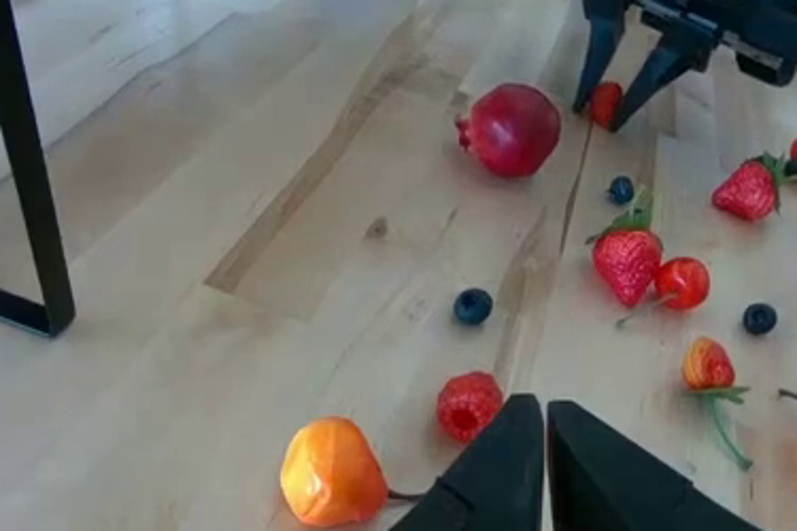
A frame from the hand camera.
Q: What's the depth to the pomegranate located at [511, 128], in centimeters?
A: 36.0 centimeters
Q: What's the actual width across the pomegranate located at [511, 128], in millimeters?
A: 47 millimeters
